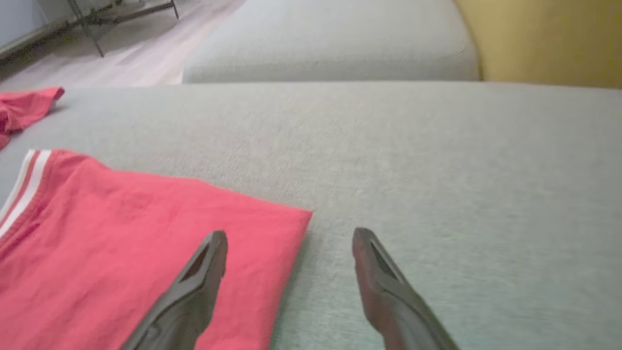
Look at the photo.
Please give distance of the surface at [618, 310] from the surface at [170, 16]. I need it in cm. Digits only.
=> 296.1
Estimate the real-world distance between the surface at [294, 321] and the surface at [458, 248]. I need it in cm. Digits only.
=> 10.8
the surface at [170, 16] or the surface at [618, 310] nearer to camera
=> surface at [618, 310]
the surface at [523, 332] vs the surface at [458, 248], which is further away
=> surface at [458, 248]
am i right that the surface at [471, 89] is further from camera than the surface at [294, 321]
(Y/N)
=> Y
the depth at the surface at [190, 149], in cm? Digits only.
=> 29.6
Say how far the surface at [471, 89] is from the surface at [190, 149]. I need it in cm. Digits only.
=> 29.7
